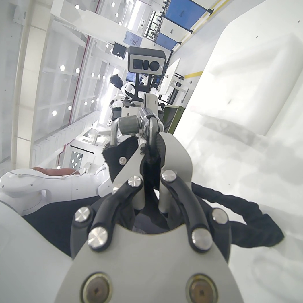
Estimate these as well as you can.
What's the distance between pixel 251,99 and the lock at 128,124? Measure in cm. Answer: 24.8 cm
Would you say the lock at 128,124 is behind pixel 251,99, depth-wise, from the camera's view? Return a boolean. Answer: false
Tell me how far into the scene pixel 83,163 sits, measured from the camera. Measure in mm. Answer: 5286 mm
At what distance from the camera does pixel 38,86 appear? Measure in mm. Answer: 3101 mm
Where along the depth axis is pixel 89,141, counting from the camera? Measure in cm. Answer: 534.6 cm
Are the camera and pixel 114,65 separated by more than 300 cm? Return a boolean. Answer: true
